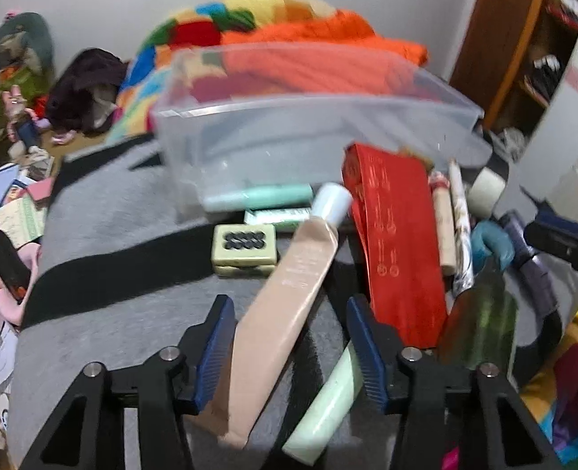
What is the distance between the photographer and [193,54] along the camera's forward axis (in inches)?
8.70

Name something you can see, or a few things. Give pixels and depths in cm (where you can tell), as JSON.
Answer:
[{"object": "green bottle", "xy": [483, 323], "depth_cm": 9.6}, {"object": "small green case", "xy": [244, 245], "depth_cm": 14.6}, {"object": "red packet", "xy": [394, 229], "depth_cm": 14.3}, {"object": "mint tube", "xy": [327, 403], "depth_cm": 9.7}, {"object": "clear plastic bin", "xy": [314, 132]}, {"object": "wooden wardrobe", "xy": [514, 34]}]

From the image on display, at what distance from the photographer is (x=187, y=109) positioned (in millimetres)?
129

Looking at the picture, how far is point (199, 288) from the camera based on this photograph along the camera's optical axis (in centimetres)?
14.4

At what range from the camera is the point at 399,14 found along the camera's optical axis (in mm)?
1391

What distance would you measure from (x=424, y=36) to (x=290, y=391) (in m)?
2.471

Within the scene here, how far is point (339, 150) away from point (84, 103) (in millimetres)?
900

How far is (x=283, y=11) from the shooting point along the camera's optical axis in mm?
666

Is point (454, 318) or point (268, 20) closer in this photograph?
point (454, 318)

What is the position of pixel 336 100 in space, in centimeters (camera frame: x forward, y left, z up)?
(14.9, -2.9, 8.1)

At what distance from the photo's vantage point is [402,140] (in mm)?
189

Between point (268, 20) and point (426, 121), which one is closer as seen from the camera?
point (426, 121)

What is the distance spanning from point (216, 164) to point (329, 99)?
80mm

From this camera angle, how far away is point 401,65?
0.854 feet

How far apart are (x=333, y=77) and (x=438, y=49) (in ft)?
7.702

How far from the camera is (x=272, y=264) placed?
145 millimetres

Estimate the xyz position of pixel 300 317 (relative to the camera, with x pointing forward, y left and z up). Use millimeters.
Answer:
(120, -5, -37)

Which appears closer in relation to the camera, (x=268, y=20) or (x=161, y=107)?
(x=161, y=107)
